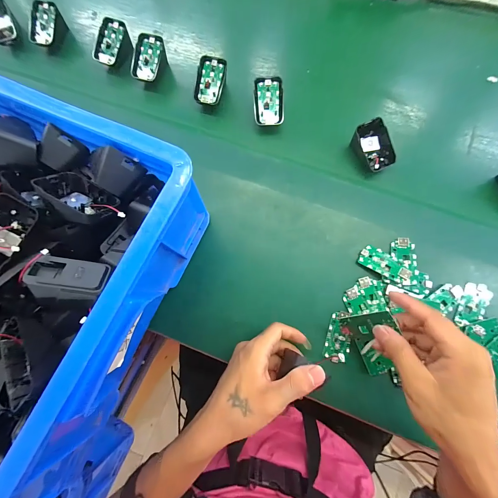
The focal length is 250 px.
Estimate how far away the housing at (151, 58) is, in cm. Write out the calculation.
Endpoints: (148, 33), (148, 82)
Real size ≈ 8.2 cm
Apparent size = 82 − 33 = 49 px
Distance from the camera = focal length × real size ÷ apparent size = 250 × 8.2 ÷ 49 = 41.8 cm
